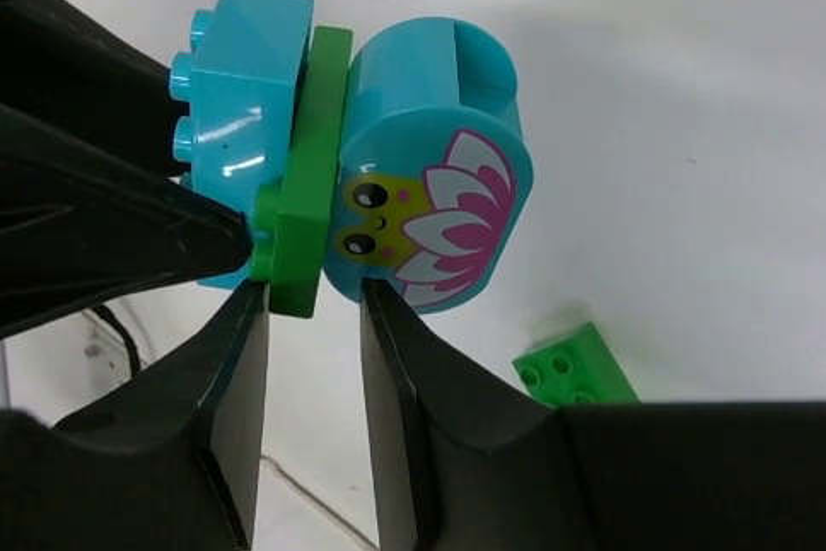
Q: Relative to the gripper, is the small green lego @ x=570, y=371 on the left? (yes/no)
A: No.
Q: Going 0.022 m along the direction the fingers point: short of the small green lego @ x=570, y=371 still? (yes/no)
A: Yes.
